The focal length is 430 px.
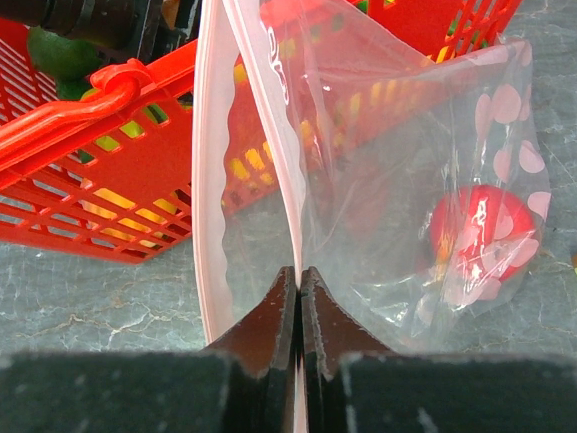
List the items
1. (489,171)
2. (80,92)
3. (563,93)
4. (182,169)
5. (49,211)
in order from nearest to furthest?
(49,211), (182,169), (489,171), (563,93), (80,92)

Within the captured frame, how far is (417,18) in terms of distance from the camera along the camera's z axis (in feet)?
0.878

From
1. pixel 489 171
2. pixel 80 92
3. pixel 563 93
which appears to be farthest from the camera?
pixel 80 92

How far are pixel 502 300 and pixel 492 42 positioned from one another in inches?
8.41

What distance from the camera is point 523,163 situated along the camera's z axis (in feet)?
1.148

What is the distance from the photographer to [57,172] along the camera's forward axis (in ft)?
0.817

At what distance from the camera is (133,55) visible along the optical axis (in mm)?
316

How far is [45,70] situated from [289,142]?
418 mm

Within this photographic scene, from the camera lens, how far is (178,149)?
0.269 m

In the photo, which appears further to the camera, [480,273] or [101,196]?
[480,273]

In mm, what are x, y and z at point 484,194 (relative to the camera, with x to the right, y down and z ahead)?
(153, -17, 331)

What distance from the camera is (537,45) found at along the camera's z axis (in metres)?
0.431

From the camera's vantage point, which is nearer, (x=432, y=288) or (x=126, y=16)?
(x=126, y=16)

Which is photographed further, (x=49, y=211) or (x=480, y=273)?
(x=480, y=273)

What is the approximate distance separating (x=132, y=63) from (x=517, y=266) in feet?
1.053

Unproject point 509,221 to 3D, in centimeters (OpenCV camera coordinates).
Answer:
(17.5, 0.4, 33.5)

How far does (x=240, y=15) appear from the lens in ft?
0.341

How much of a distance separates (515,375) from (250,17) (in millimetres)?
102

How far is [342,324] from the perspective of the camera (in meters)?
0.093

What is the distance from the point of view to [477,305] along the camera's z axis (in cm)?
35.0

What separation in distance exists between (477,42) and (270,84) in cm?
29.2

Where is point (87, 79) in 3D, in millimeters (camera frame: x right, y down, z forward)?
(-206, -141, 453)

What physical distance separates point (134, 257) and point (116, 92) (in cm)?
23.6
